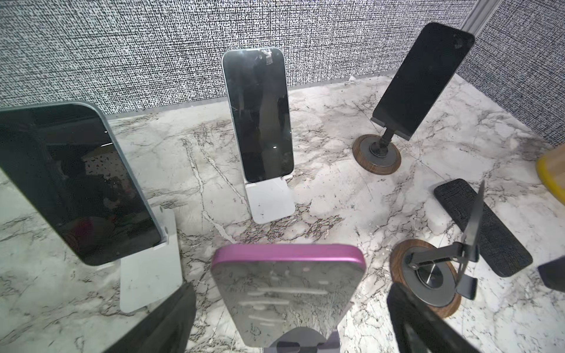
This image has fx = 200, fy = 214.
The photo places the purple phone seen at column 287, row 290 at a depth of 9.7 centimetres.
